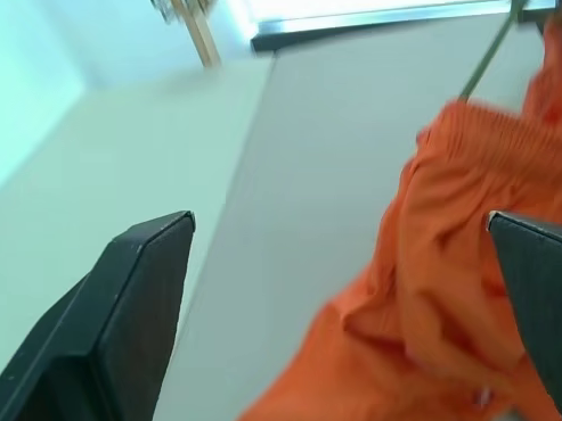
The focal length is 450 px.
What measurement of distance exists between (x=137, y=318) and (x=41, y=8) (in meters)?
0.947

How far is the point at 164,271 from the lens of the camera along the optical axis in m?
0.085

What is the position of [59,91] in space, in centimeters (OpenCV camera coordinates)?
(-41.0, -22.2, 84.4)

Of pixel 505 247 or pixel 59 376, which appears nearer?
pixel 59 376

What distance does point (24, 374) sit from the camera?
2.35 inches

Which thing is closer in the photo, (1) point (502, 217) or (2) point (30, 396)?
(2) point (30, 396)

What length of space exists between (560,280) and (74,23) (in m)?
1.012

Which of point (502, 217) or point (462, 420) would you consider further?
point (462, 420)

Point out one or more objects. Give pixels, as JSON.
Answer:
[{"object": "shorts", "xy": [470, 272]}]

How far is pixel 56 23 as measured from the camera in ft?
2.808

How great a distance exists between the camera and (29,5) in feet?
2.650

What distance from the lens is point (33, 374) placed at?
5.9 cm

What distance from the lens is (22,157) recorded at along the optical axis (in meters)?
0.753

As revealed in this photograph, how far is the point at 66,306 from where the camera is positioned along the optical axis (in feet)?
0.222

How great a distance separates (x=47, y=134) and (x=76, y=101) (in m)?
0.107

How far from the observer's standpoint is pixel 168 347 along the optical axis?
0.087 meters

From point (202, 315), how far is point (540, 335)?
32.4 cm

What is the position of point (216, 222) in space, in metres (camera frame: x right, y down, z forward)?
(-0.070, 0.013, 0.495)
